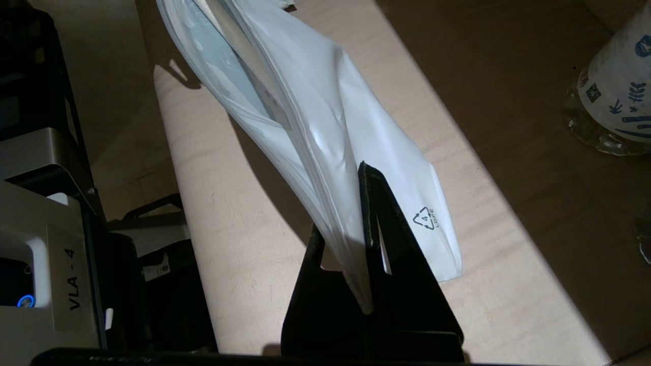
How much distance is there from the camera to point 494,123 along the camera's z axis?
235 millimetres

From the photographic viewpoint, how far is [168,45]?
0.953 feet

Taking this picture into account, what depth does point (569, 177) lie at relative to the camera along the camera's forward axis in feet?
0.707

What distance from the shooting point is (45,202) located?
312 millimetres

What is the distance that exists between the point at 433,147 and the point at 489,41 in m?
0.108

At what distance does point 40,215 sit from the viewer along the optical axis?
30.1 cm

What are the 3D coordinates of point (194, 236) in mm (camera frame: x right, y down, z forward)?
(-92, 38, 231)

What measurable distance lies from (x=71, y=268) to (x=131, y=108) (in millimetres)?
1081

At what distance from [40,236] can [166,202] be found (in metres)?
0.565

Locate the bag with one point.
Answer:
(315, 122)

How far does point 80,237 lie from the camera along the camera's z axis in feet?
1.117

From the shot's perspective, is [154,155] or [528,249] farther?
[154,155]

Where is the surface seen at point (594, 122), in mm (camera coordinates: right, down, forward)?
(168, -36, 205)

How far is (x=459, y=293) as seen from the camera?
0.635ft

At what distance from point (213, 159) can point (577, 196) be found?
0.809ft

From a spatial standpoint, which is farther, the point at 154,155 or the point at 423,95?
the point at 154,155

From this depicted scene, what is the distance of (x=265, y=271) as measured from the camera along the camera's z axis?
20.7 cm

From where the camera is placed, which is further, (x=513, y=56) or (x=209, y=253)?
(x=513, y=56)
